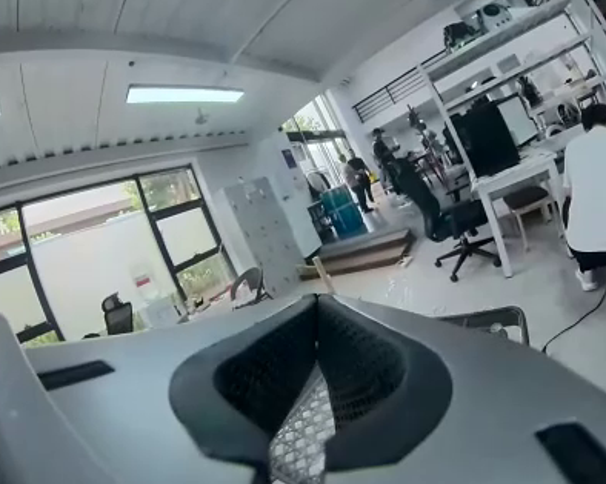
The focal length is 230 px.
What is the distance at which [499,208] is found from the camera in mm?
1991

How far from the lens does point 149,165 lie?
2985 millimetres

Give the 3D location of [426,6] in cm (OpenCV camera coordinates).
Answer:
(145.5, -269.5, 160.6)

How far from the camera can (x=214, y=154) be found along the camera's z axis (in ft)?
12.052

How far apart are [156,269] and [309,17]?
369.0 centimetres

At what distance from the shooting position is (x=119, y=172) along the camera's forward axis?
2713 mm

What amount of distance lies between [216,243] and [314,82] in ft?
9.570

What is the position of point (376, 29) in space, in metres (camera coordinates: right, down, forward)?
(0.909, -2.650, 2.068)

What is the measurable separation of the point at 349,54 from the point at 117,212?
3.909 m

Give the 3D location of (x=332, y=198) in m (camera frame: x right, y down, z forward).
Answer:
(0.576, -0.818, 4.395)

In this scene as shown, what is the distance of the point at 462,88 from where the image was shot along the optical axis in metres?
4.935

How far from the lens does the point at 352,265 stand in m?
3.234

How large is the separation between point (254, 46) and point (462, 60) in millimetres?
2234

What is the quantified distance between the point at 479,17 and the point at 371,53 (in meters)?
1.420

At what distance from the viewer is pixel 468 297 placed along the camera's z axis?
153.9 cm

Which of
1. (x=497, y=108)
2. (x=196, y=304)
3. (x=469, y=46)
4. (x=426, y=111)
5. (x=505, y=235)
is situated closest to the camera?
(x=497, y=108)

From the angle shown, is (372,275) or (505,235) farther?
(372,275)

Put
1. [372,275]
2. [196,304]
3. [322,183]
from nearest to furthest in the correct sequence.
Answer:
[372,275], [196,304], [322,183]

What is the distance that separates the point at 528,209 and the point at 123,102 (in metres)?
3.901

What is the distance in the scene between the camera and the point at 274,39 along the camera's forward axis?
1.816m

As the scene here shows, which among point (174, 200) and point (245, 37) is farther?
point (174, 200)

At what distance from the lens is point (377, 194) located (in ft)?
20.435

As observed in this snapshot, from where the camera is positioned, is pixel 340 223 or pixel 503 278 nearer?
pixel 503 278
